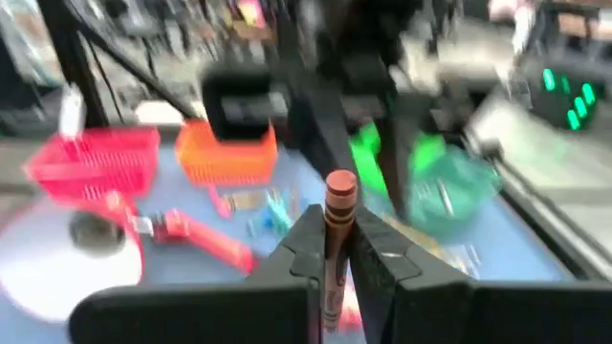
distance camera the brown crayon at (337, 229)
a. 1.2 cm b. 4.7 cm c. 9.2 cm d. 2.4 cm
c. 9.2 cm
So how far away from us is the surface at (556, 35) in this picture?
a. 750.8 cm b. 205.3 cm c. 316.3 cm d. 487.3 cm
c. 316.3 cm
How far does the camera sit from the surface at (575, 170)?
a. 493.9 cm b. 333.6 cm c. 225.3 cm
c. 225.3 cm
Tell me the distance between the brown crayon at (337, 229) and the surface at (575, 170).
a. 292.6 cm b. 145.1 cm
a. 292.6 cm
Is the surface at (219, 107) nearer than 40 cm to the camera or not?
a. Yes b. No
a. Yes
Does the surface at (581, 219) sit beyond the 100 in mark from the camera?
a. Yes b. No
b. No
